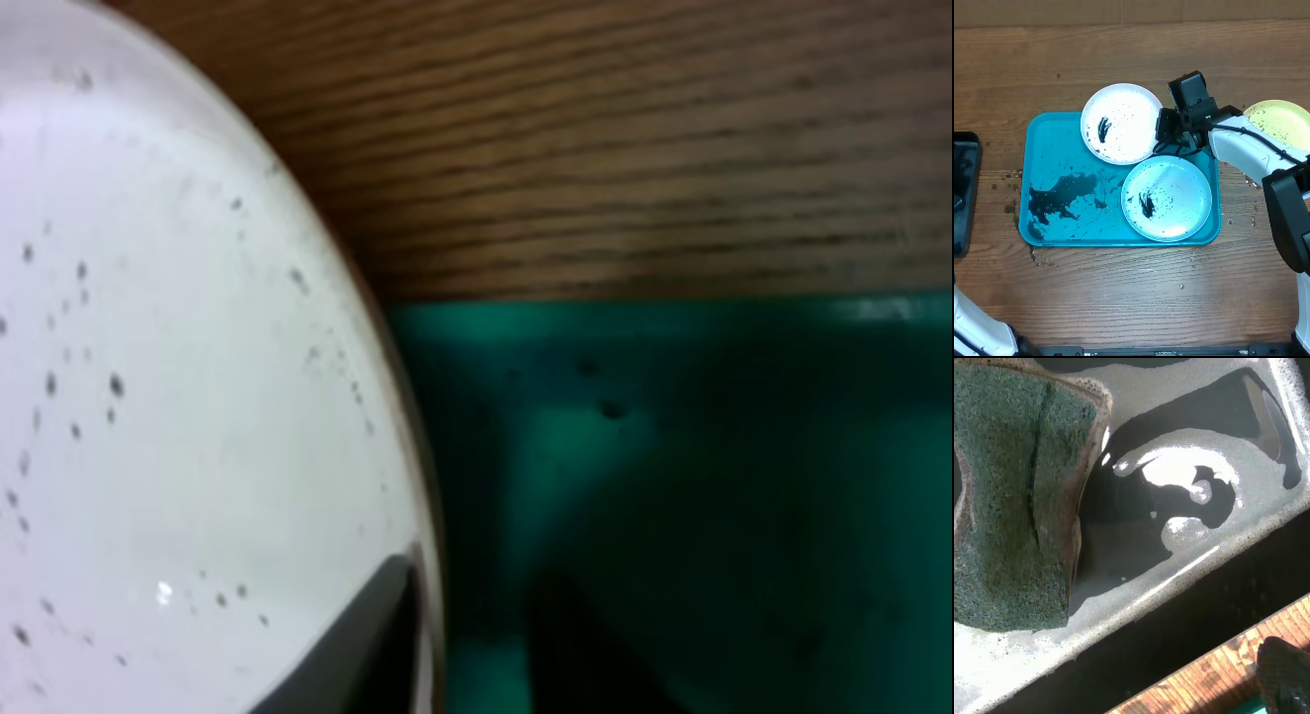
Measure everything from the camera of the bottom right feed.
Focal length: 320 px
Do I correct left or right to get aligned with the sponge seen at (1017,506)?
left
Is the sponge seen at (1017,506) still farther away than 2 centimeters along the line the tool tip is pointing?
yes
